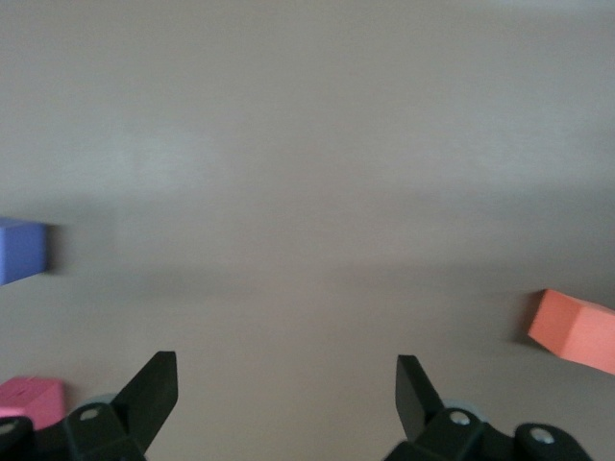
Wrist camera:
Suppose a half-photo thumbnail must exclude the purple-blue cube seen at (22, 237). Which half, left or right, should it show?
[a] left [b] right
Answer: [b] right
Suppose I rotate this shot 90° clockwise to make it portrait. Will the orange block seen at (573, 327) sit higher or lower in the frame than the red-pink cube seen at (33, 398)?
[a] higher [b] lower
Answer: [b] lower
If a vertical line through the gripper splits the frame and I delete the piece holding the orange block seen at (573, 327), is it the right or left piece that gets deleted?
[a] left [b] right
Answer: [b] right
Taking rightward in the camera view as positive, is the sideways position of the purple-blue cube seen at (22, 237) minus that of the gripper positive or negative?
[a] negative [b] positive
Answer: [a] negative
